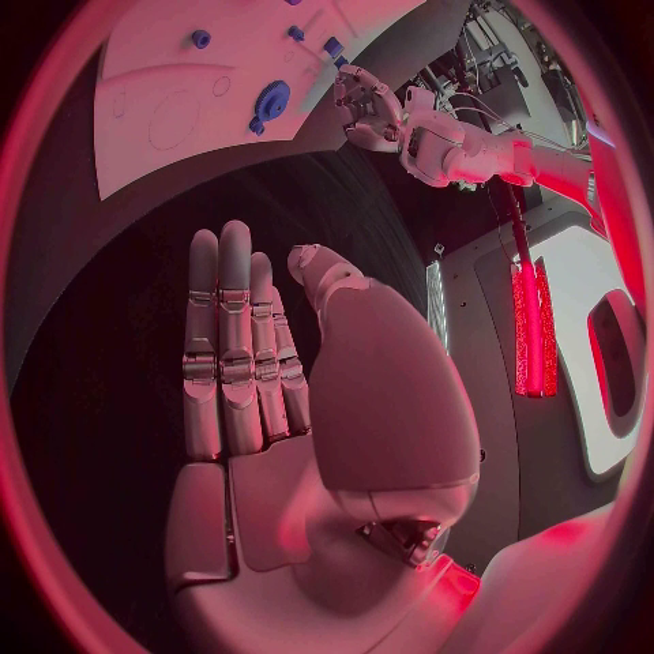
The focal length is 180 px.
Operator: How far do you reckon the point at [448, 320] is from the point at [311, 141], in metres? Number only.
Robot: 2.42
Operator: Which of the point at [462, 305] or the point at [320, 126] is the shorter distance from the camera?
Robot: point at [320, 126]
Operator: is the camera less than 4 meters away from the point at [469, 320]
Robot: Yes
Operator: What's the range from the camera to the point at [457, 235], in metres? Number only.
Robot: 2.52
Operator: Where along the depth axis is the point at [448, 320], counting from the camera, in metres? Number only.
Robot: 2.10
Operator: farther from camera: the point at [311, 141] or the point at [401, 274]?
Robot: point at [401, 274]
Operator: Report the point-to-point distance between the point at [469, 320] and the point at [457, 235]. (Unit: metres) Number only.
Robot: 1.48
